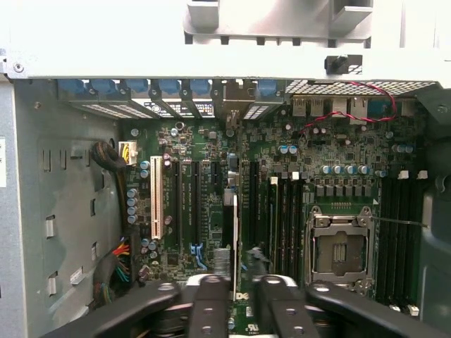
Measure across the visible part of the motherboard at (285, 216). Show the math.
True size ~ 30.3 cm
Opposite edges: (140, 232), (418, 203)
Size in pixels = sqrt((418 - 140)**2 + (232 - 203)**2) = 280 px
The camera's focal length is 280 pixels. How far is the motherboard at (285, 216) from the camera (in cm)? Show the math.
Distance from the camera = focal length * true size / size in pixels = 280 * 30.3 / 280 = 30.3 cm
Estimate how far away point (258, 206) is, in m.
0.298
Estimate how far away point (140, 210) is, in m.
0.298
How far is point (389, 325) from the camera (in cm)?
7.8
